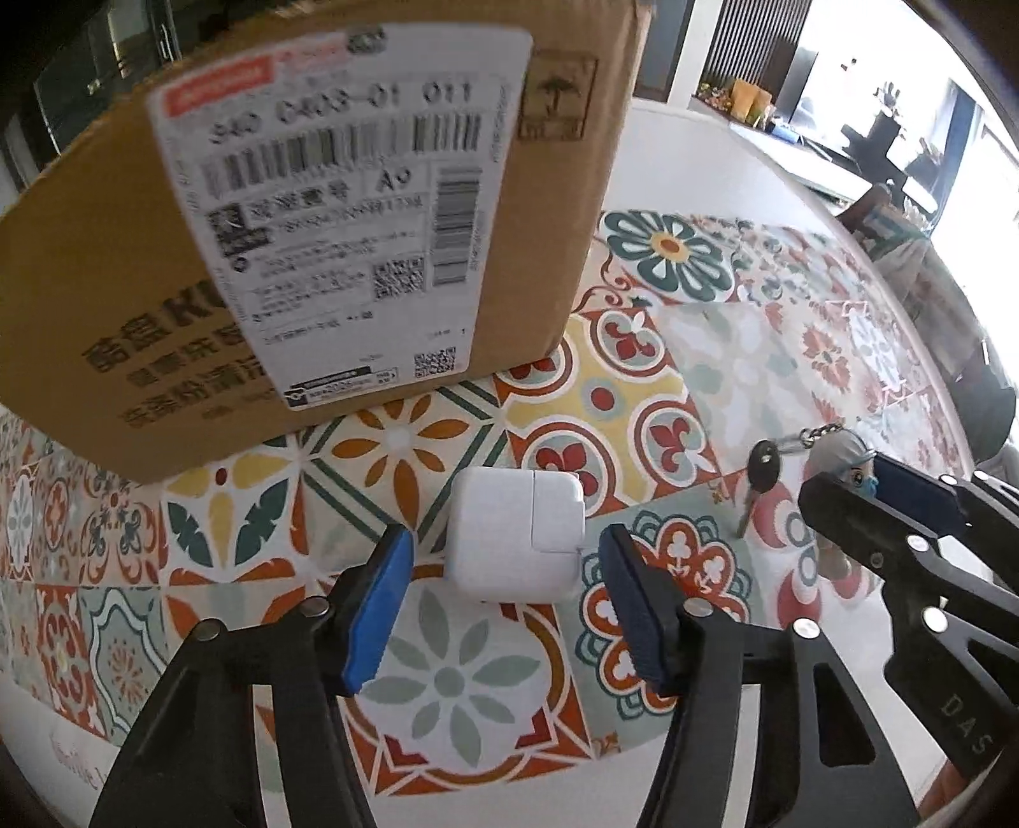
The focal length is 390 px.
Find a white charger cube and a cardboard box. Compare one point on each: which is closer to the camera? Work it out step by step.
White charger cube: pixel (516, 535), depth ≈ 11.9 cm
Cardboard box: pixel (318, 223), depth ≈ 7.4 cm
Compare the depths: 7.4 < 11.9
Answer: cardboard box
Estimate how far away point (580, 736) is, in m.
0.115
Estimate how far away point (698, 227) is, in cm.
24.1
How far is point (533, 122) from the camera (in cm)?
6.7
